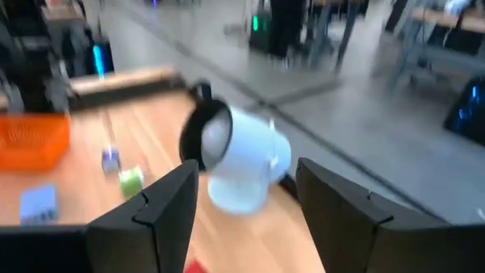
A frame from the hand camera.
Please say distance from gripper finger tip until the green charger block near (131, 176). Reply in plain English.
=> From the end effector fingertips to the green charger block near (131, 176) it is 14.7 inches.
